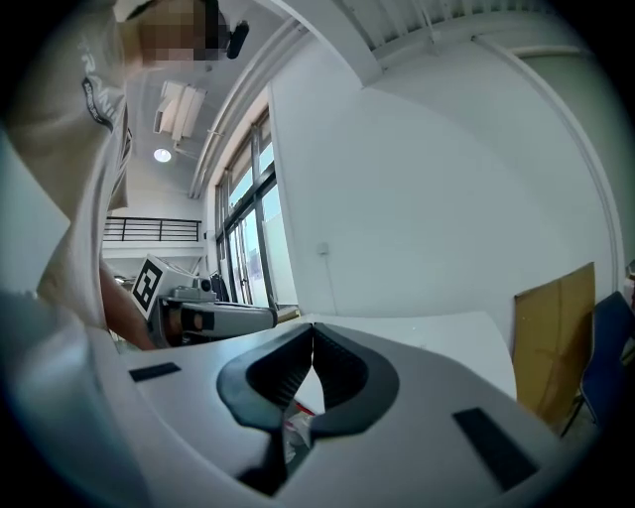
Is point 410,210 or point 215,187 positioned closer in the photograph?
point 410,210

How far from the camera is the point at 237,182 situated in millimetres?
3040

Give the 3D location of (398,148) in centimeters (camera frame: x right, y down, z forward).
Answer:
(46.5, -59.0, 69.9)

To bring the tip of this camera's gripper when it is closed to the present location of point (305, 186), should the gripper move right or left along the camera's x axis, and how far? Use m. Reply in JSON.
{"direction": "left", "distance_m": 0.094}

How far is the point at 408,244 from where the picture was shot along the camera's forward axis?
2.331 ft

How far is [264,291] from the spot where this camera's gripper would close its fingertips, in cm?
232.2

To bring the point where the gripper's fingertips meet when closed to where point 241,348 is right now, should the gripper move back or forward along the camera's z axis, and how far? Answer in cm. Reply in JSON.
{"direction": "back", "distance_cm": 4.4}

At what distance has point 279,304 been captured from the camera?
2024 mm

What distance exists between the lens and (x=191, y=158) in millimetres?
3277

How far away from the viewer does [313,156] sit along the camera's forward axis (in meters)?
1.113

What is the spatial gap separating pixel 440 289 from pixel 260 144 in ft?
10.876

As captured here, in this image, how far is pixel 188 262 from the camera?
15.446 ft

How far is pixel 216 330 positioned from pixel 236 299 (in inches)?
138.85

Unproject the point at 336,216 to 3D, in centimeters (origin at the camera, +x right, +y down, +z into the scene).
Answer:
(13.2, -23.1, 99.3)

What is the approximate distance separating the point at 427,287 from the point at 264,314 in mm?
798

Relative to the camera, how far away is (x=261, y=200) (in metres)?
2.267

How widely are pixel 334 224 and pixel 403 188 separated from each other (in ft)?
1.585

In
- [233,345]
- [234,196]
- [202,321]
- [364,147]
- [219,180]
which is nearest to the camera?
[233,345]

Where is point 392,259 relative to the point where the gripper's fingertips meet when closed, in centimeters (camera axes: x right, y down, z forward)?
(41.8, -0.6, 66.1)

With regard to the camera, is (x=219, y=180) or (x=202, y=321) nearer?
(x=202, y=321)

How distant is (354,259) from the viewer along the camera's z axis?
0.920 m

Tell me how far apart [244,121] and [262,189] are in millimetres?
1889

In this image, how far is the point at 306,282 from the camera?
119.4 centimetres

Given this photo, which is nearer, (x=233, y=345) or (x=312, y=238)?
(x=233, y=345)

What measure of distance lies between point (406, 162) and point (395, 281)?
0.662m

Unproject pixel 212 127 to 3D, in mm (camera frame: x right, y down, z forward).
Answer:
(-2343, -2774, 2368)

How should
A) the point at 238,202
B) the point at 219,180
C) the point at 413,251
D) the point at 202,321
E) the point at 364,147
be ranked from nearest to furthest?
the point at 202,321 → the point at 413,251 → the point at 364,147 → the point at 238,202 → the point at 219,180
